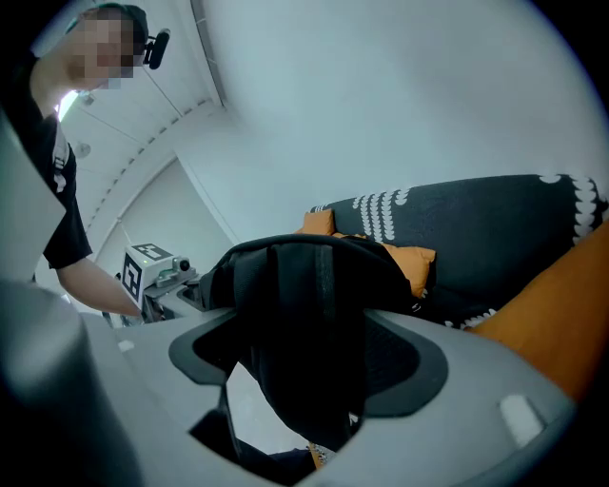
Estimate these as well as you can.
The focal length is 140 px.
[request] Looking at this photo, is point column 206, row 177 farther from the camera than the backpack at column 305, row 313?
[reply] yes
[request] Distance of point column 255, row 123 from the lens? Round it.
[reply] Close to 1.2 m.
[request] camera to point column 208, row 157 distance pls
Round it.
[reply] Its depth is about 1.7 m.
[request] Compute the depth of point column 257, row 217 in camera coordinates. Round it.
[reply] It's 1.9 m away.
